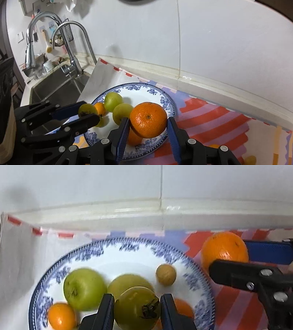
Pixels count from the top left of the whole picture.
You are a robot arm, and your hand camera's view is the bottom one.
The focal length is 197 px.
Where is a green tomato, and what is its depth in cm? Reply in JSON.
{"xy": [137, 310], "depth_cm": 10.9}
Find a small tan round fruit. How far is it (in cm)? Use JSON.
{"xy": [166, 274], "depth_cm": 23.6}
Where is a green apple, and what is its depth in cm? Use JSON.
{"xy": [84, 293], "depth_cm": 19.6}
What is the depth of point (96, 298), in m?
0.200
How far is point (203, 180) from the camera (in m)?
0.285
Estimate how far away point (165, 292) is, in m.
0.238
